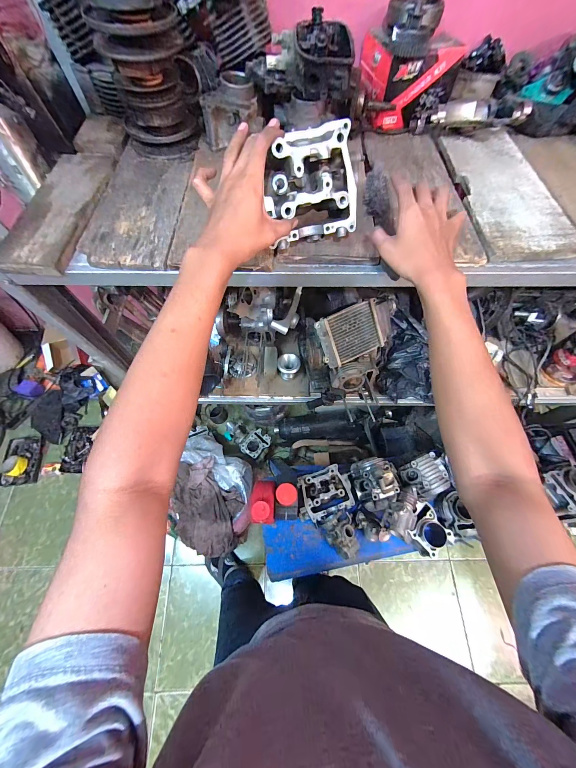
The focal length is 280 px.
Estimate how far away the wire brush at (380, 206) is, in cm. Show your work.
Opposite edges: (380, 168), (380, 228)
Actual size across the line of sight ≈ 10.5 cm
Size in the image = 228 - 168 = 60 px
Distance from the camera = focal length × actual size / size in the image = 280 × 10.5 / 60 = 49.0 cm
